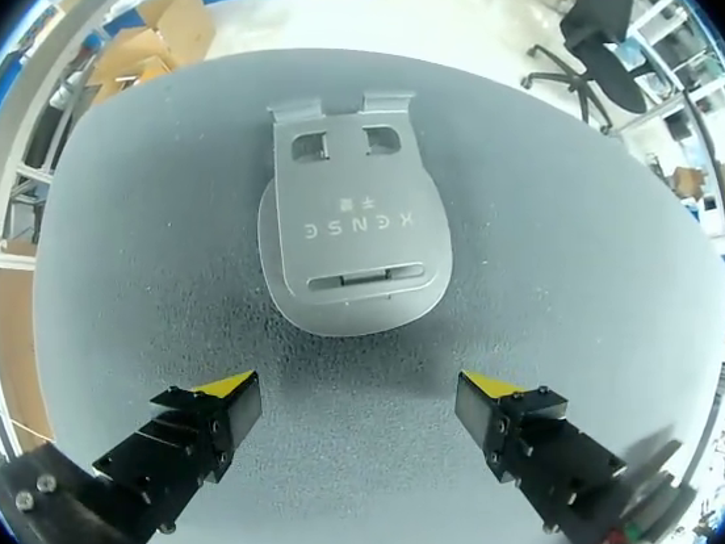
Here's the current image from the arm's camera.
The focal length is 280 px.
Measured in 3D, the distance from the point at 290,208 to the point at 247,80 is 103 mm.
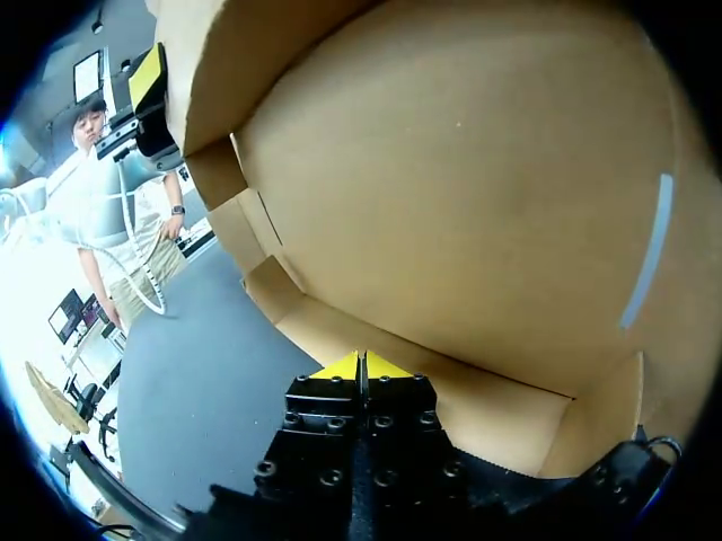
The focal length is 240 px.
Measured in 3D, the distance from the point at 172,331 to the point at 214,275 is 127 mm.
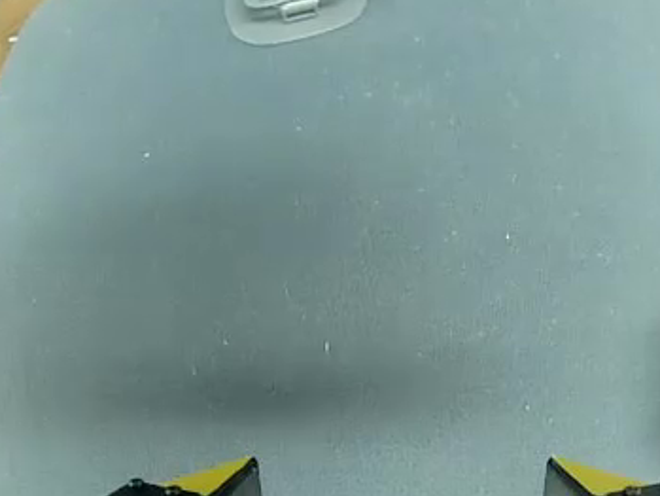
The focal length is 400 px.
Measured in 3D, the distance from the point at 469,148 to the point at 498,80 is 52 mm.
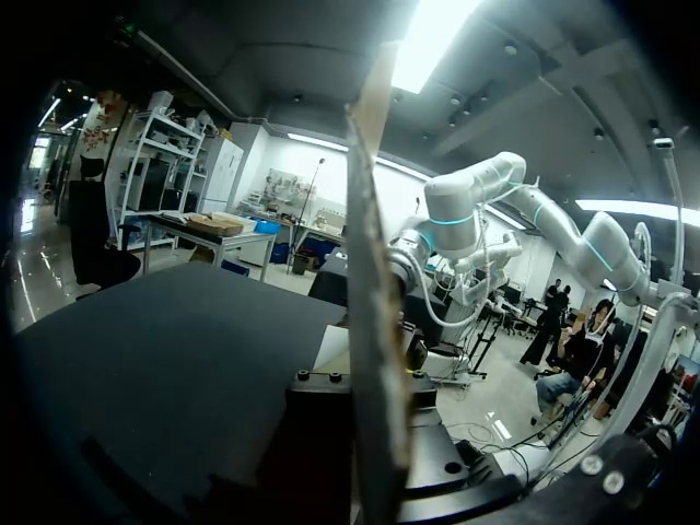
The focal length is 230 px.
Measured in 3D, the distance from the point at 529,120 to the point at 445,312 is 3028 mm.
